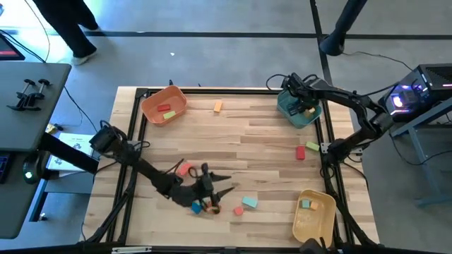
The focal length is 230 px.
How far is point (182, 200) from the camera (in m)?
0.689
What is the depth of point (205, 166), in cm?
81.5
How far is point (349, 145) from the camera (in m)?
0.839
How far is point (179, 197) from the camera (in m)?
0.690
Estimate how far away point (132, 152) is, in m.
0.671
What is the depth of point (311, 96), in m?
0.837
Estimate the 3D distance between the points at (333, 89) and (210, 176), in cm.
52.9
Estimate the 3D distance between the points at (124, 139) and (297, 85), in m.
0.666
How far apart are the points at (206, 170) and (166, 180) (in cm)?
14.3
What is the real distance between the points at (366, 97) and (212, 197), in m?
0.600
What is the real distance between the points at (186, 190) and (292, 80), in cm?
59.1
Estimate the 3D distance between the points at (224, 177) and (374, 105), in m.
0.549
